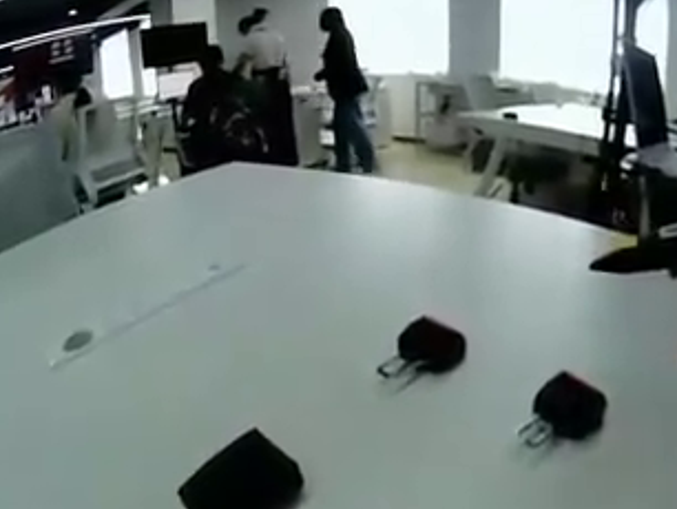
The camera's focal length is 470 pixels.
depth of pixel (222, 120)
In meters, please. 2.987
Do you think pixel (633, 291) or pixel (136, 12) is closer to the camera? pixel (633, 291)
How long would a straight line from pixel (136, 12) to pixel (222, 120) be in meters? 4.985
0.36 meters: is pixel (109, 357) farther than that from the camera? yes
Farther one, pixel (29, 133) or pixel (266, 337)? pixel (29, 133)
